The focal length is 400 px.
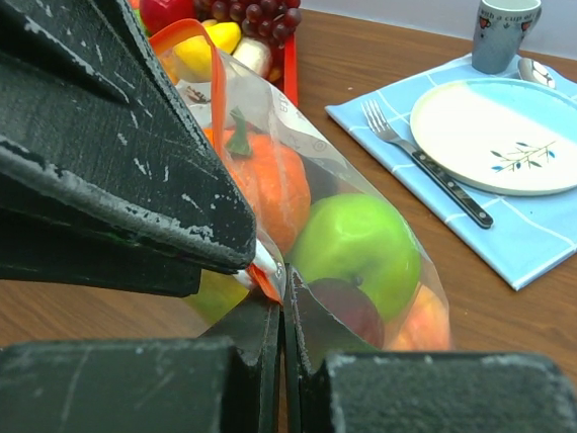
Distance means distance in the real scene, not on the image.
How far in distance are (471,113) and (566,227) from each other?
0.183 meters

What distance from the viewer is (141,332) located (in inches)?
13.24

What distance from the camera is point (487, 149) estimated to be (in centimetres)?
44.0

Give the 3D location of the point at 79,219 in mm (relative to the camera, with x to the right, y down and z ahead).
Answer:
(-33, 0, 63)

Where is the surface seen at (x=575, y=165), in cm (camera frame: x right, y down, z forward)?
(29.8, -5.3, 41.2)

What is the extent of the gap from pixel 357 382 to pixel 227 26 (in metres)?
0.533

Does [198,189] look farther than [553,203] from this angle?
No

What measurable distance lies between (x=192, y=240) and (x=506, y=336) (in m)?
0.316

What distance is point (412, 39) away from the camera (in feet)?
2.091

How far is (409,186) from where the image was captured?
0.416 m

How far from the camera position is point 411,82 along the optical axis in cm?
54.4

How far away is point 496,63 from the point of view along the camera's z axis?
0.538 m

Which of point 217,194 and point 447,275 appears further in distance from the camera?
point 447,275

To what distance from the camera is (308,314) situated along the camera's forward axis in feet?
0.321

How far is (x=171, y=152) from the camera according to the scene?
0.245 feet

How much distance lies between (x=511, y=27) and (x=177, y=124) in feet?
1.835

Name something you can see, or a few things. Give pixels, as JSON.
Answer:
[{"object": "green apple", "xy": [359, 243]}, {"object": "orange pumpkin", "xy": [276, 189]}]

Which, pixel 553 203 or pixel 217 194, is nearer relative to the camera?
pixel 217 194
